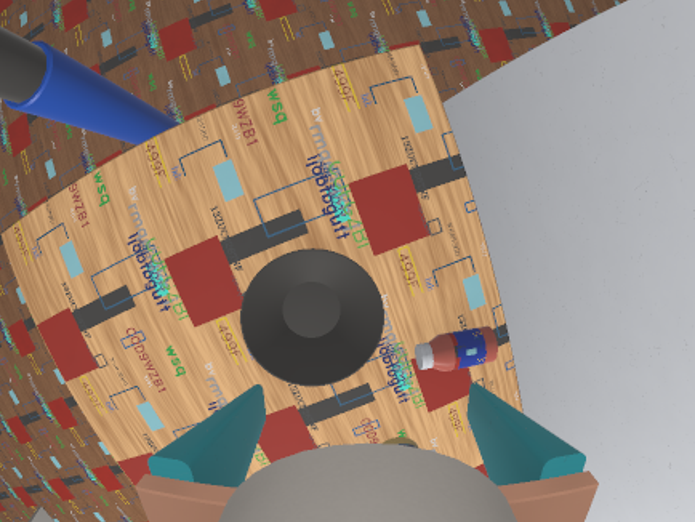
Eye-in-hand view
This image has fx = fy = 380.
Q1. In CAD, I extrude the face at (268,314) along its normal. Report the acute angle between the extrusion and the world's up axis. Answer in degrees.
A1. 45

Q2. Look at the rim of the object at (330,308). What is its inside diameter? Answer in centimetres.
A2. 14

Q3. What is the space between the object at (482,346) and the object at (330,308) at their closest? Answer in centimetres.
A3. 5

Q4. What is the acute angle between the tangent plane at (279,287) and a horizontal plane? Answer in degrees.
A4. 44

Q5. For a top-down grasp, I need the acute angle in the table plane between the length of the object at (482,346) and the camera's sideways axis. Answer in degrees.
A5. 6

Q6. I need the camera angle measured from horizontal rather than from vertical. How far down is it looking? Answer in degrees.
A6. 79

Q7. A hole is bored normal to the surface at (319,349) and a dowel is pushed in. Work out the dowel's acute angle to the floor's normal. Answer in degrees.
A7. 44

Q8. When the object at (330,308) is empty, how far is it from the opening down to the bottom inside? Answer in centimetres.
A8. 4

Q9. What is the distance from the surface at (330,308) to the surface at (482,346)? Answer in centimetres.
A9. 18

